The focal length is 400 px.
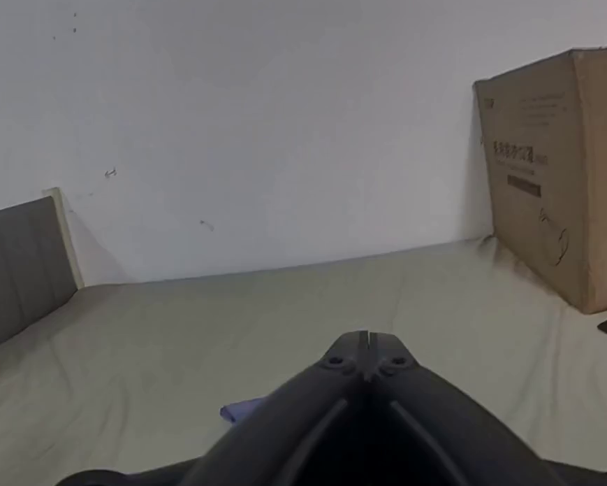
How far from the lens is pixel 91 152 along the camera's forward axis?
1.292m

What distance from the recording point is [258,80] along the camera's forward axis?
115.9 cm

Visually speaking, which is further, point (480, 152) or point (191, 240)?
point (191, 240)

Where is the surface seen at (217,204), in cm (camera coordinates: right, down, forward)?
(-28.2, -11.9, 128.5)

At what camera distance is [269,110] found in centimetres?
118.2

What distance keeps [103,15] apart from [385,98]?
3.421 feet

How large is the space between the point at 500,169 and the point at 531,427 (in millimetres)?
781

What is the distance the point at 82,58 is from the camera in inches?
47.31

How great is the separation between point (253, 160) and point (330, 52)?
41.3 centimetres

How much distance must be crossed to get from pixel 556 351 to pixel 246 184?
3.246 feet

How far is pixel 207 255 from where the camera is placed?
1339mm

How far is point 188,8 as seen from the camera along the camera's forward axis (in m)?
1.116

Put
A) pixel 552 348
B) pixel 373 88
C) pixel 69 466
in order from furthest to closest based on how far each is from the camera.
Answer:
pixel 373 88, pixel 552 348, pixel 69 466

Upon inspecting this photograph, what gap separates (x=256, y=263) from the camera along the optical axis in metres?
1.325

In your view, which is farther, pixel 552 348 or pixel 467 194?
pixel 467 194

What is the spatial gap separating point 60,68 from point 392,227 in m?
1.332

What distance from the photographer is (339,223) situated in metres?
1.256

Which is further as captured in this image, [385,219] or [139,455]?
[385,219]

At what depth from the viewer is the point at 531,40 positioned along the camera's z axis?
101.6 centimetres

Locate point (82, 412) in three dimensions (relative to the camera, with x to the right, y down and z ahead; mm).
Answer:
(-406, 321, 631)

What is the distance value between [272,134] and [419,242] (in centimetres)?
58.1

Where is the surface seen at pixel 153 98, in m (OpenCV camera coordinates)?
(-0.513, -0.455, 1.213)

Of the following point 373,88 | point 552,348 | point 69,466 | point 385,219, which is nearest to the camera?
point 69,466
